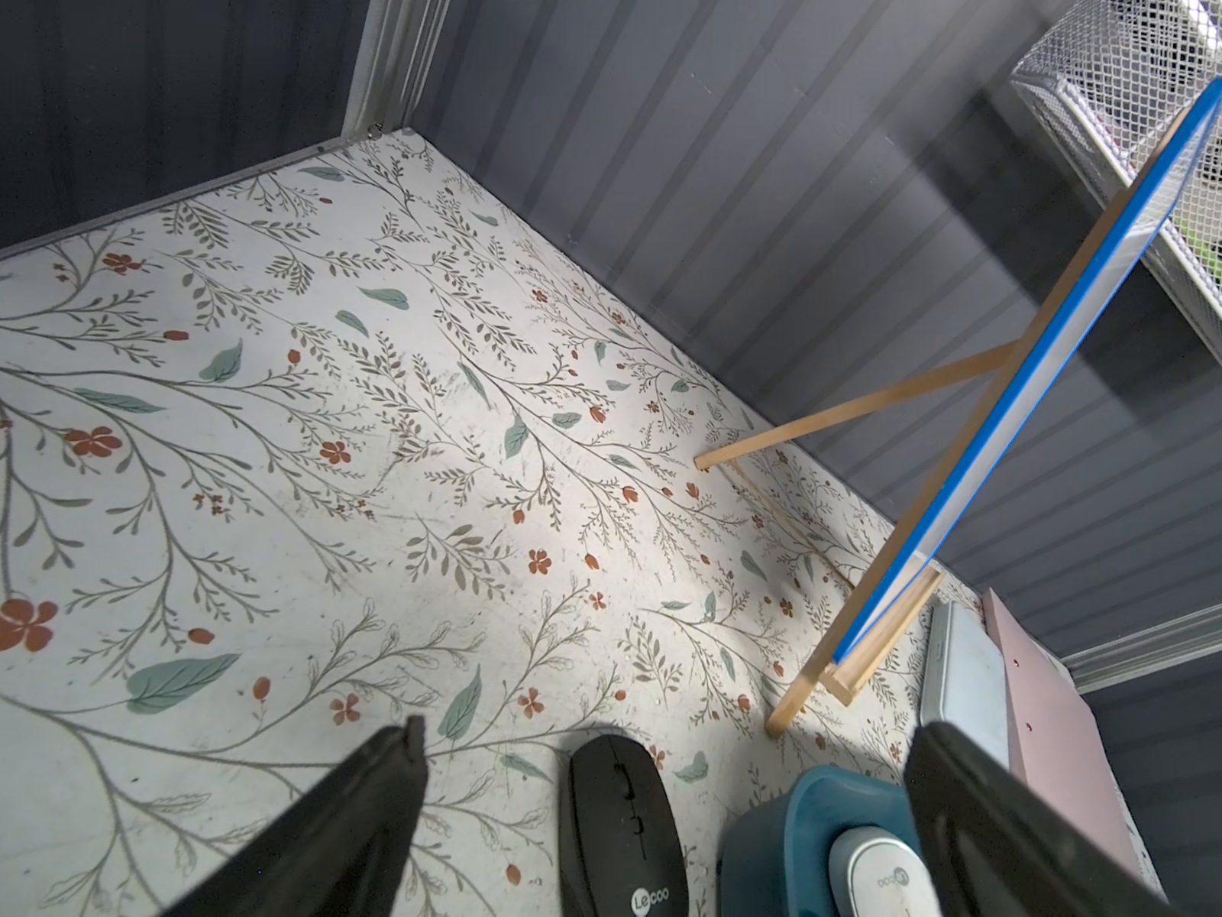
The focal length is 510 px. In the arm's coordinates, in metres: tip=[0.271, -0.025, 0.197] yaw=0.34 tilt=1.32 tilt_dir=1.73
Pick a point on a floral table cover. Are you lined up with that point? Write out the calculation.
Floral table cover: pixel (285, 475)
Spot straight below the gripper: (391, 894)
Error right in the picture ~ -0.108 m
Error up in the picture ~ 0.151 m
Picture right, in the arm's axes = (cos(yaw), sin(yaw)) = (cos(0.34), sin(0.34)) = (0.943, 0.333)
Picture up, in the arm's axes = (-sin(yaw), cos(yaw)) = (-0.333, 0.943)
Move = error right * picture right + error up * picture up = -0.108 * (0.943, 0.333) + 0.151 * (-0.333, 0.943) = (-0.152, 0.106) m
Goal = tip + move = (0.271, -0.025) + (-0.152, 0.106) = (0.119, 0.081) m
Distance to move = sqrt((-0.152)**2 + 0.106**2) = 0.185 m
Lined up (within 0.02 m)? 0.185 >= 0.02, so no
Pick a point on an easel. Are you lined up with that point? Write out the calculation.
Easel: pixel (862, 410)
Spot straight below the gripper: (391, 894)
Error right in the picture ~ 0.212 m
Error up in the picture ~ 0.269 m
Picture right, in the arm's axes = (cos(yaw), sin(yaw)) = (cos(0.34), sin(0.34)) = (0.943, 0.333)
Picture up, in the arm's axes = (-sin(yaw), cos(yaw)) = (-0.333, 0.943)
Move = error right * picture right + error up * picture up = 0.212 * (0.943, 0.333) + 0.269 * (-0.333, 0.943) = (0.110, 0.324) m
Goal = tip + move = (0.271, -0.025) + (0.110, 0.324) = (0.381, 0.299) m
Distance to move = sqrt(0.110**2 + 0.324**2) = 0.342 m
Lined up (within 0.02 m)? 0.342 >= 0.02, so no
